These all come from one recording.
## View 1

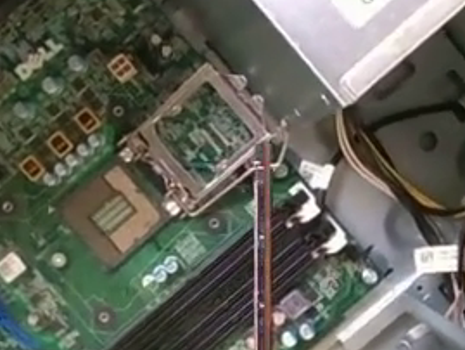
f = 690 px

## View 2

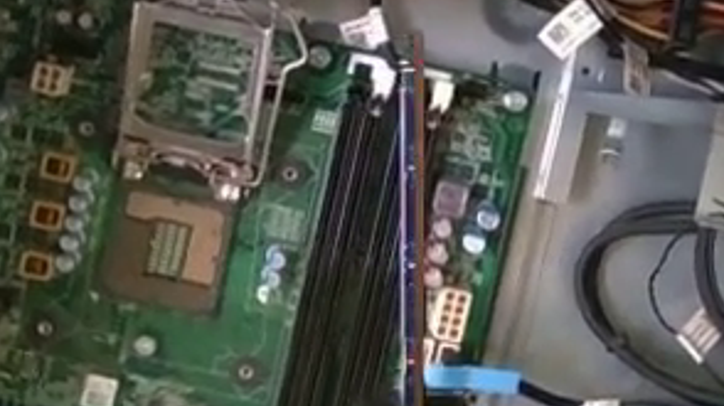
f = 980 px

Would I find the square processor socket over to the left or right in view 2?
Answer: Left
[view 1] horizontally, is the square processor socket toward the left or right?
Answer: Left
